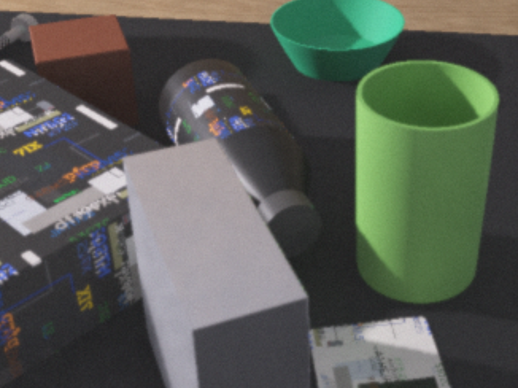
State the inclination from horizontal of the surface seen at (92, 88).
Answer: about 90°
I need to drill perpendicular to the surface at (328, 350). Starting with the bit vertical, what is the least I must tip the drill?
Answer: about 0°
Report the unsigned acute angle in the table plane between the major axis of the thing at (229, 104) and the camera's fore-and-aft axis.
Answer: about 19°
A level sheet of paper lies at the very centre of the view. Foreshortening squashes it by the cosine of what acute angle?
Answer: about 54°
